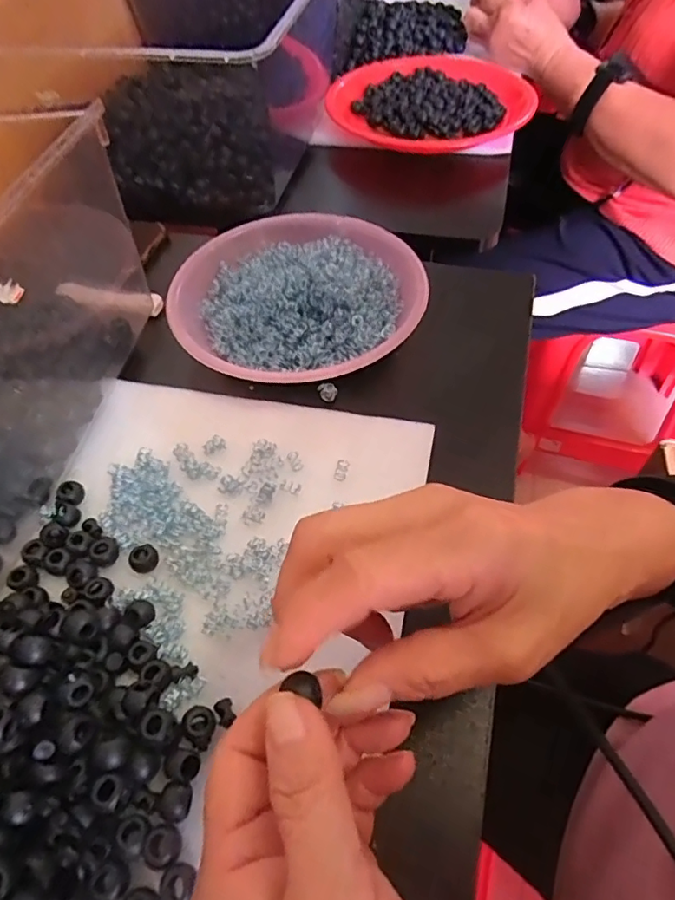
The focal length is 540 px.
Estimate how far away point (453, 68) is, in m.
0.598
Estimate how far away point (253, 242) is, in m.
0.393
